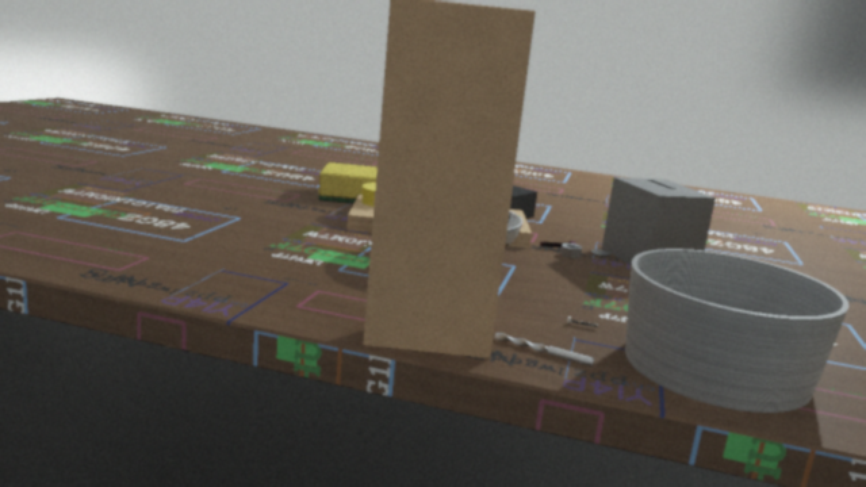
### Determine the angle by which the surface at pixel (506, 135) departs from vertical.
0 deg

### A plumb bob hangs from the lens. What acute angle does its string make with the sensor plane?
16 deg

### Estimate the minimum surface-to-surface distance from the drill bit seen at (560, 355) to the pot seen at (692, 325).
28 mm

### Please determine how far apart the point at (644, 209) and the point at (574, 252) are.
80 mm

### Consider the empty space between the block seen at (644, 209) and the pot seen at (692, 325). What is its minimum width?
140 mm

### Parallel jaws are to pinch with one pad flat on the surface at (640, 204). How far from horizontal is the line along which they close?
0 deg

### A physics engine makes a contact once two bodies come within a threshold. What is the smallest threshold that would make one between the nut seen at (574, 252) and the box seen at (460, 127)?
244 mm

